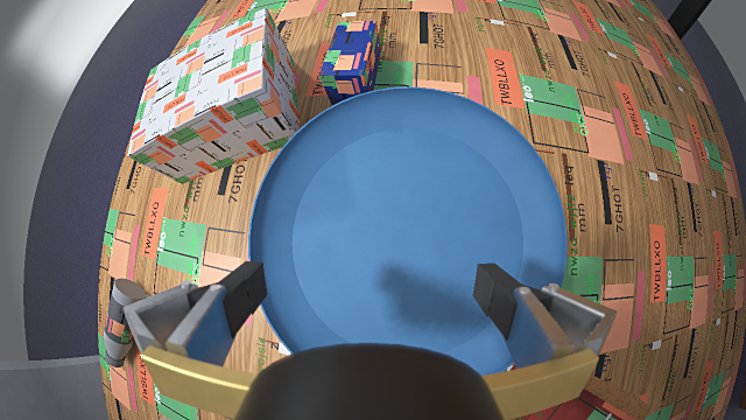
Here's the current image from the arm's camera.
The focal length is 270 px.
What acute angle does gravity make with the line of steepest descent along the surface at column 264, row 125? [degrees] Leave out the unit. 0
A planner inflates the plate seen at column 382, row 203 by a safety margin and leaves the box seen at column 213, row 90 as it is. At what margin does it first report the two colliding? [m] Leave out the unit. 0.010
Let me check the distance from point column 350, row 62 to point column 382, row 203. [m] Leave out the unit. 0.131
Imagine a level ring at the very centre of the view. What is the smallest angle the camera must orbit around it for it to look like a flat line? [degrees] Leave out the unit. 75
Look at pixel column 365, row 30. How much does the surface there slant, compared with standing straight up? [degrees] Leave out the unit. 90
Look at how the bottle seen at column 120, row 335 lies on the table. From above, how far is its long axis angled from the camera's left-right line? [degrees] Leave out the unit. 63
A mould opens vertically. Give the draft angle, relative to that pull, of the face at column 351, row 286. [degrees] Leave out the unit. 90
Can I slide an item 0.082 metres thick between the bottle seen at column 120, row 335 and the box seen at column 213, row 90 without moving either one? yes
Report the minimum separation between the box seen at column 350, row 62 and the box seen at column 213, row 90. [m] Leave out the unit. 0.037
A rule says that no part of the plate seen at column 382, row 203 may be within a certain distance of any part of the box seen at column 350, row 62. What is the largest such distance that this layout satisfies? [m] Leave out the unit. 0.005
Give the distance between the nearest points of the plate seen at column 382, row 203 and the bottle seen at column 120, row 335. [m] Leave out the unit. 0.181
